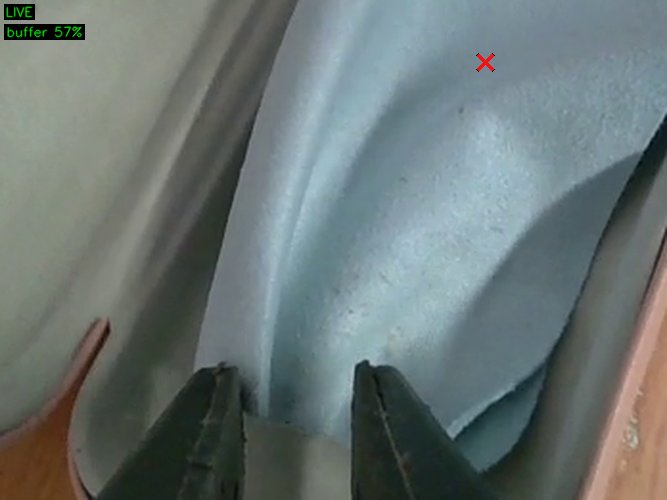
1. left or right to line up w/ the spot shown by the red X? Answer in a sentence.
In the photo, the spot shown by the red X is found to the right of the gripper.
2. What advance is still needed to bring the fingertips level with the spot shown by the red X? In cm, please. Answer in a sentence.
The along-axis distance from the fingertips to the spot shown by the red X works out to 3.6 cm.
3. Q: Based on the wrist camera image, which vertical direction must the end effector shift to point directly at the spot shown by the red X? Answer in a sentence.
In this camera frame, the fingers aim at the spot shown by the red X once they move up.
